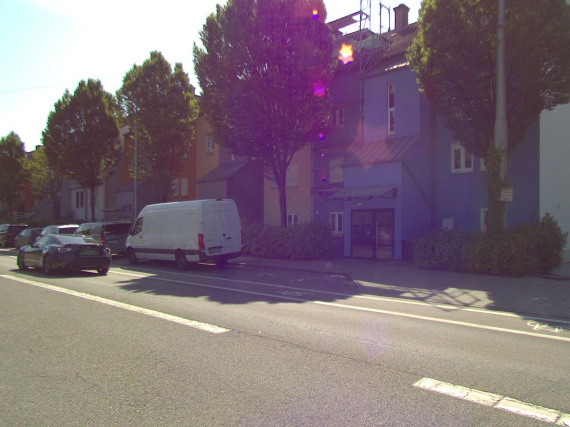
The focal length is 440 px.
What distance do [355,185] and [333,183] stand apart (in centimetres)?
428

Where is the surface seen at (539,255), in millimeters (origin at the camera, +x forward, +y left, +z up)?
(12340, -7468, -1212)

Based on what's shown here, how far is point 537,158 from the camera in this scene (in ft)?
50.7

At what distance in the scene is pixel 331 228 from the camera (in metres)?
18.7

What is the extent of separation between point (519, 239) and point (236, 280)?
29.3ft

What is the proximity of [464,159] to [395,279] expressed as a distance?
992 cm

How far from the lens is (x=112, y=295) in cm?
969

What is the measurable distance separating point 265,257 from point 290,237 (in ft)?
5.96

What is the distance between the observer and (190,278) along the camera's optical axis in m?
14.9

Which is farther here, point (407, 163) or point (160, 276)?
point (407, 163)

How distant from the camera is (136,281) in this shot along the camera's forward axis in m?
13.1

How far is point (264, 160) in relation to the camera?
21.9 meters

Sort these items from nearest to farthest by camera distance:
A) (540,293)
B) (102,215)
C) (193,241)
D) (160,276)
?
(540,293)
(160,276)
(193,241)
(102,215)

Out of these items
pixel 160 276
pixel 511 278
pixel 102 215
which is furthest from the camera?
pixel 102 215

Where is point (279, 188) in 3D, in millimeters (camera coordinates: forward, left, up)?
(21721, 209, 1203)

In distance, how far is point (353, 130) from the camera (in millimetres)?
21681

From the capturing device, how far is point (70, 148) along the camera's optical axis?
3406 centimetres

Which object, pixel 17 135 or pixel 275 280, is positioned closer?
pixel 275 280

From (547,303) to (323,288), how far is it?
553 centimetres

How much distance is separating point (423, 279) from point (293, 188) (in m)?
12.8

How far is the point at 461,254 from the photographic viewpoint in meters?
13.5

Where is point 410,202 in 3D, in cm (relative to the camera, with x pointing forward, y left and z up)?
(1689, -494, 44)

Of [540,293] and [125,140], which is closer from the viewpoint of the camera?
[540,293]
